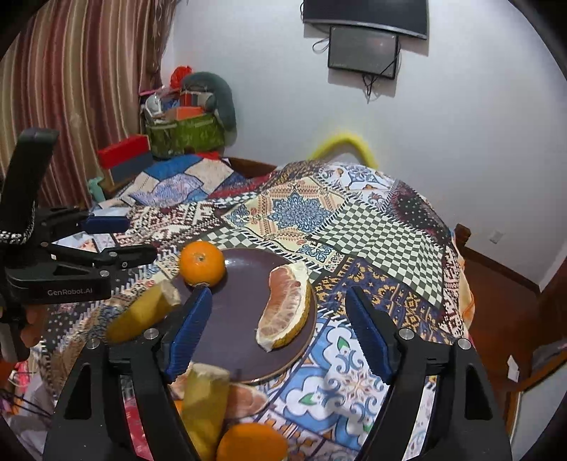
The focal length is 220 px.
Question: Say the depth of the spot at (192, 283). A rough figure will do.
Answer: 10 inches

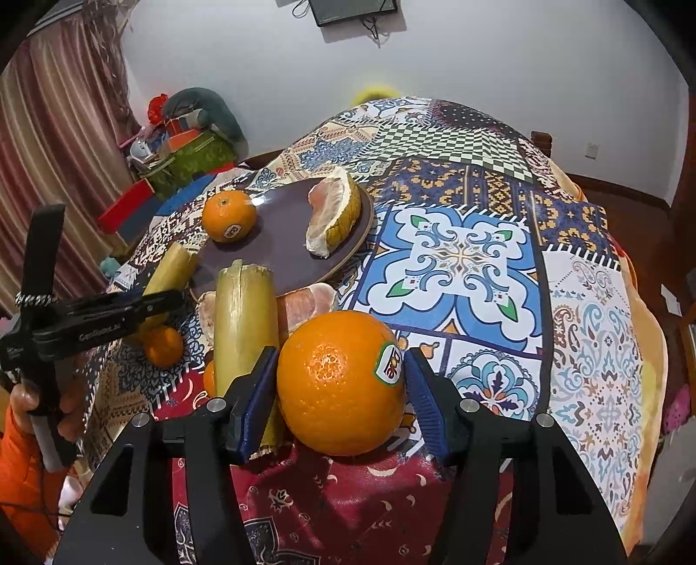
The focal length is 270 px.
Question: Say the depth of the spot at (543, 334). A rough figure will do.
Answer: 5 inches

